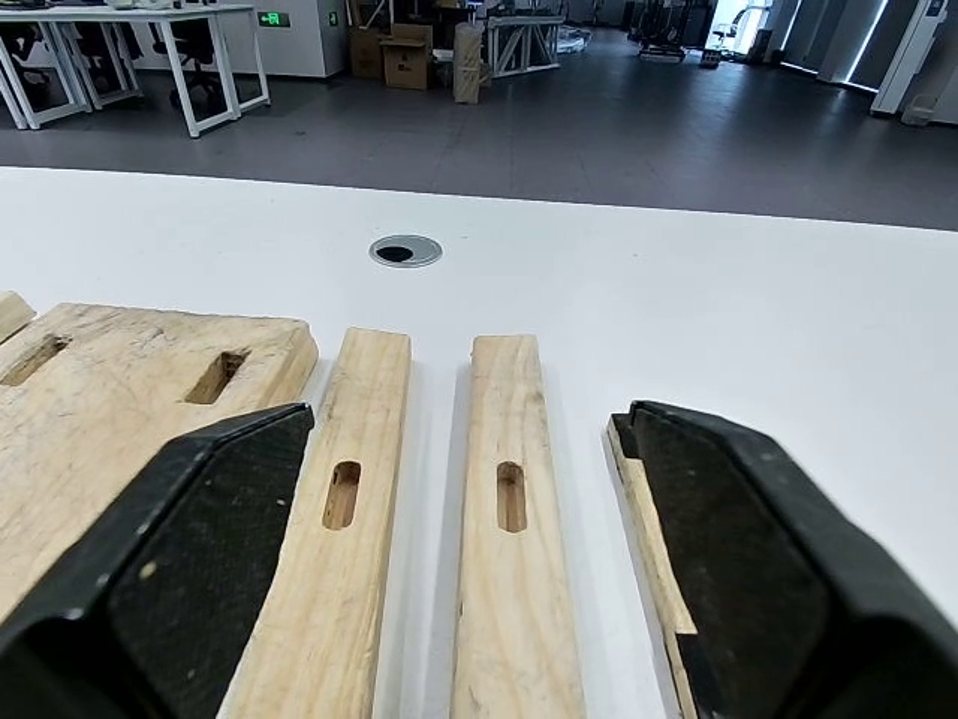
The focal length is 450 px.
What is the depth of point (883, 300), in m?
0.346
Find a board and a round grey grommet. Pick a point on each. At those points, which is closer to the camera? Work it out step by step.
Board: at (517, 655), depth ≈ 13.0 cm
Round grey grommet: at (397, 250), depth ≈ 36.9 cm
Depths: 13.0 < 36.9
Closer to the camera: board
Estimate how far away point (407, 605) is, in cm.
16.4
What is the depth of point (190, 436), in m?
0.072
